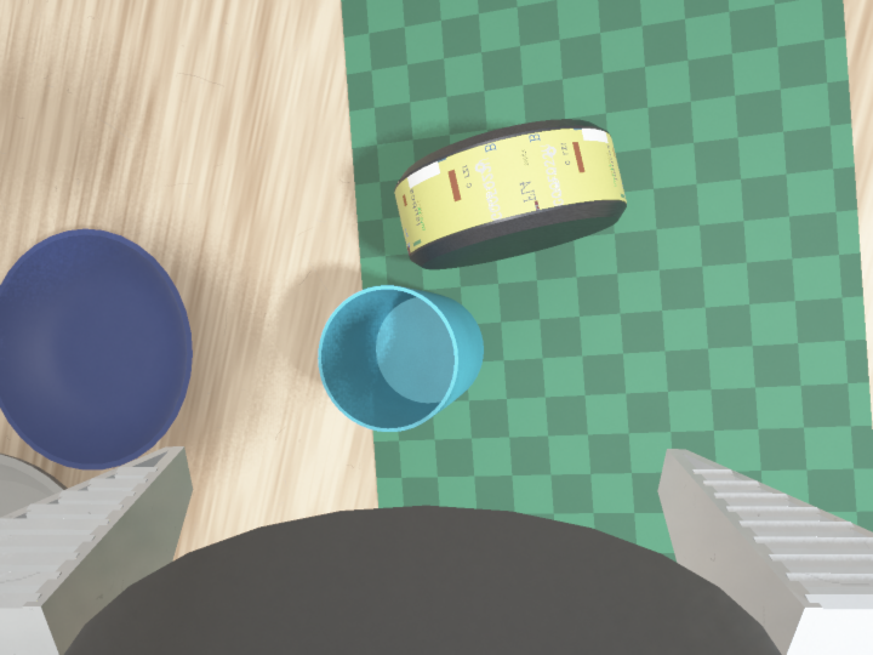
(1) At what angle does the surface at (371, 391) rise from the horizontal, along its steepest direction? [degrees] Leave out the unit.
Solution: 89
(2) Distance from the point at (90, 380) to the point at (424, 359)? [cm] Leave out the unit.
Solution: 18.2
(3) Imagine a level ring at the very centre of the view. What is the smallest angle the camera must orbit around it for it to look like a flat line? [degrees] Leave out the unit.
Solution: 77
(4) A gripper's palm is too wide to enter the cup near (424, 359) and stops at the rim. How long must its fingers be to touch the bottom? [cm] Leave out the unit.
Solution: 6.2
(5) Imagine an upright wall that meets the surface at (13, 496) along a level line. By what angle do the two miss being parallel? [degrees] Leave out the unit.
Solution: 90
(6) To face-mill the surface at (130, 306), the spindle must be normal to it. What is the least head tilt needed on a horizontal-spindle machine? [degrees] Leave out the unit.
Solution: 90
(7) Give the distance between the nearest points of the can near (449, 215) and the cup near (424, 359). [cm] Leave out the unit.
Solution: 0.9
